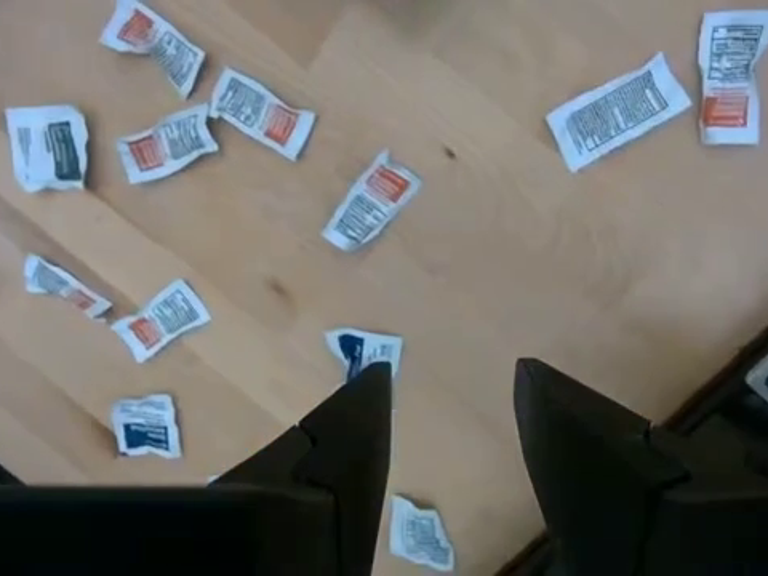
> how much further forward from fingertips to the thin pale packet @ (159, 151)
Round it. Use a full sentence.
Looking down the gripper's axis, the fingertips are behind the thin pale packet @ (159, 151) by 22 centimeters.
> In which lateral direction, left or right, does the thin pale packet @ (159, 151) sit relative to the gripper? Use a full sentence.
From the hand's current position, the thin pale packet @ (159, 151) is to the left.
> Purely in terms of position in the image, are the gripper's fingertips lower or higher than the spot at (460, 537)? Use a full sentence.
The gripper's fingertips are higher in the image.
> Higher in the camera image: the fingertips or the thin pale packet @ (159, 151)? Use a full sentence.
In the camera image, the thin pale packet @ (159, 151) appears higher than the fingertips.
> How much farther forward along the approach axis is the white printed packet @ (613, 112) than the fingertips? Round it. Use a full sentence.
The gripper's remaining advance to be level with the white printed packet @ (613, 112) is 18 centimeters.
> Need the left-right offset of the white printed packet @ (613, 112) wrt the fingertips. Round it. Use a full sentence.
The sideways correction needed to align the end effector with the white printed packet @ (613, 112) is 10 centimeters to the right.
